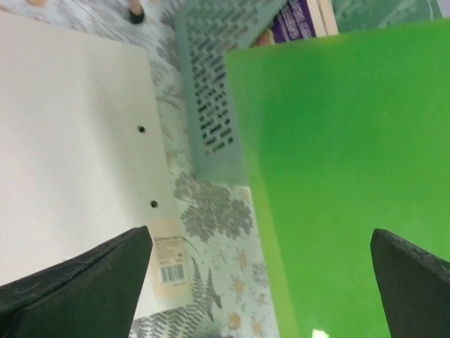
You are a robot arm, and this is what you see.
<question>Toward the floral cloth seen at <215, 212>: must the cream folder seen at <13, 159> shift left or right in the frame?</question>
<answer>right</answer>
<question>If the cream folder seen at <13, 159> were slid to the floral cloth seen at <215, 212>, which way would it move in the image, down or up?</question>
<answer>down</answer>
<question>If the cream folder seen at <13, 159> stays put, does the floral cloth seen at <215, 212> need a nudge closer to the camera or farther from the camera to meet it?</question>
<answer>closer</answer>
